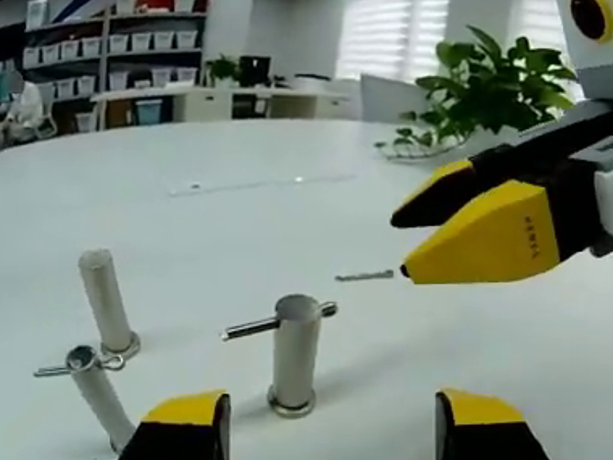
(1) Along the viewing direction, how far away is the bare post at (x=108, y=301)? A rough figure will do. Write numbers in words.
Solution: Sixteen centimetres
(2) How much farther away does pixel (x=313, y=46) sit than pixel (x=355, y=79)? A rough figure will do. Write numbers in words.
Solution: Eighty-six centimetres
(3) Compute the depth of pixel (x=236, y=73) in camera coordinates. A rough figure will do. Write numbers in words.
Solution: Three hundred twelve centimetres
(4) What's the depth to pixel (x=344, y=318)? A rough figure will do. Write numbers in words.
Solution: Twenty-three centimetres
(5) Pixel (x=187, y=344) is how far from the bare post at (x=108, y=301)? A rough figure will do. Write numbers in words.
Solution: Six centimetres
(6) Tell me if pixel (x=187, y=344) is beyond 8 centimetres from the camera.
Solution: Yes
